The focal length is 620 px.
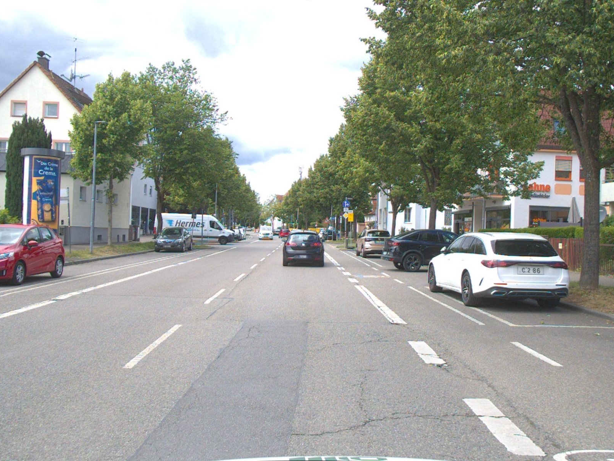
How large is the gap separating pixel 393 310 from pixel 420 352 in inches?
145

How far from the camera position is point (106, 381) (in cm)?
630

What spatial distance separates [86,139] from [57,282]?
1687cm

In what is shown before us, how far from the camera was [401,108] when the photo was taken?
2960cm

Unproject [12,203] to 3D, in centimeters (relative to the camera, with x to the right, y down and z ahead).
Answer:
(-1553, -138, 3258)

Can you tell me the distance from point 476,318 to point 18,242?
11680 mm

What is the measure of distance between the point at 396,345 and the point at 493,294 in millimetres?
4550

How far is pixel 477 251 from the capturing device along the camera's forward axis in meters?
12.6

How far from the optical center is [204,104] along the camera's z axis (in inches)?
1829

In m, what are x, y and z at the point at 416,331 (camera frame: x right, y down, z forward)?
(1.67, 1.46, 9.43)

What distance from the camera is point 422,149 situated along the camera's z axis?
91.9ft

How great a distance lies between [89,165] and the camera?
31.8 metres

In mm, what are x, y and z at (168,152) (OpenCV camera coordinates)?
(-9445, -5026, 42092)

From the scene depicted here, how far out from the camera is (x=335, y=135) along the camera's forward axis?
2869 inches

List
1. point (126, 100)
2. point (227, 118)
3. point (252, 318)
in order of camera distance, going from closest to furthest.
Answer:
point (252, 318)
point (126, 100)
point (227, 118)

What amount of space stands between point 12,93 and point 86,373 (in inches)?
1544

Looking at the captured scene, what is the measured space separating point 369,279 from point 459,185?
11814mm

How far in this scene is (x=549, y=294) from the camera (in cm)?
1120

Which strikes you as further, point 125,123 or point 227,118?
point 227,118

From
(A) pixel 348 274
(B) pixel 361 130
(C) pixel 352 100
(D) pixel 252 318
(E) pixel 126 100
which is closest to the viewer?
(D) pixel 252 318

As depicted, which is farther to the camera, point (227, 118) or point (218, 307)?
point (227, 118)

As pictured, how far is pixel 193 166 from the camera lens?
41396 millimetres

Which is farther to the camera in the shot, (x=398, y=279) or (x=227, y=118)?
(x=227, y=118)
